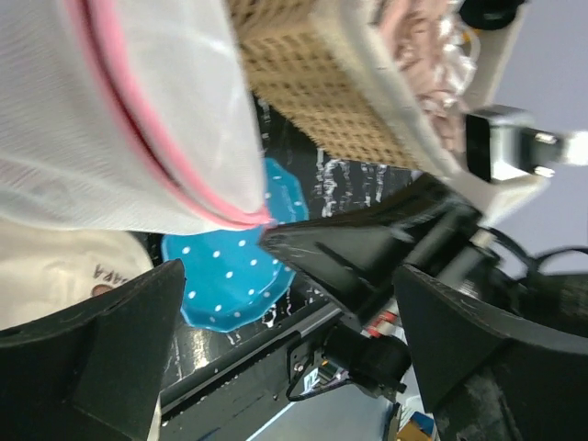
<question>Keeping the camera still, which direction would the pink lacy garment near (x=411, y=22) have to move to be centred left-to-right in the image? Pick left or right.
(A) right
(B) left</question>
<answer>B</answer>
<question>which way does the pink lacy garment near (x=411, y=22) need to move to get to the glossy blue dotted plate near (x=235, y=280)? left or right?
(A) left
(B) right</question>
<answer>A</answer>
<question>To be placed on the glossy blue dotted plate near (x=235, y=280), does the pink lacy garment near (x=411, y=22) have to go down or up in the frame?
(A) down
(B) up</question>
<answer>A</answer>
